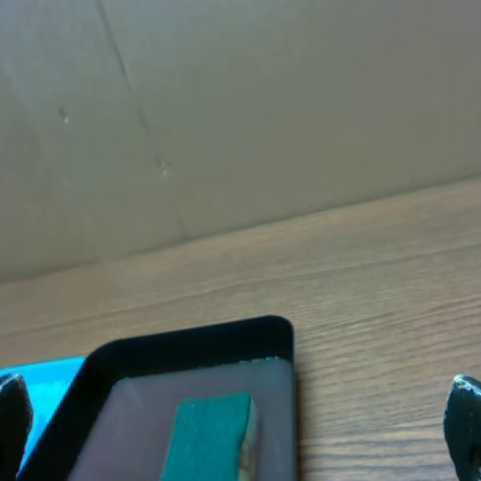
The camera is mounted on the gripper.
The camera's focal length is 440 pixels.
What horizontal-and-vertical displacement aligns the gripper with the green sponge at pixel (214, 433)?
15 mm left, 167 mm down.

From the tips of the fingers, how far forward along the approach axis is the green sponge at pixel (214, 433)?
137 mm.

